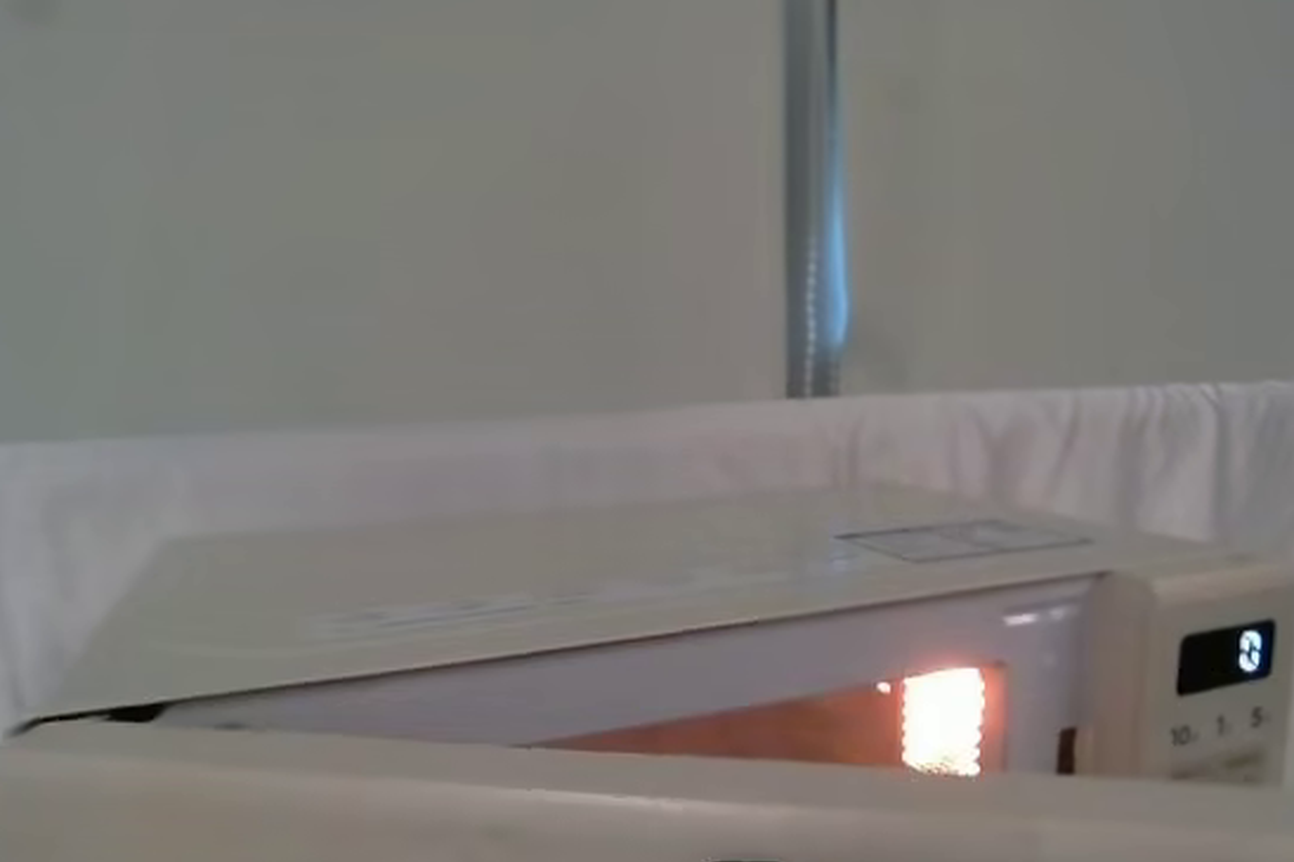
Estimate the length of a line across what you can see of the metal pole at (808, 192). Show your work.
Physical span ≈ 6.0 cm
Opposite edges: (785, 193), (844, 192)
Apparent span = √((844 - 785)² + (193 - 192)²) = 59 px
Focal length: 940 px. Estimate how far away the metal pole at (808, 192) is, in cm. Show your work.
Distance from the camera = focal length · physical span / apparent span = 940 · 6.0 / 59 = 95.6 cm
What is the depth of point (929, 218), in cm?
94.7
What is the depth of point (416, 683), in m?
0.258
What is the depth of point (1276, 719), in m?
0.379
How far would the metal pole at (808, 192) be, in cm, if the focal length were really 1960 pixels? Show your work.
Distance from the camera = focal length · physical span / apparent span = 1960 · 6.0 / 59 = 199.3 cm
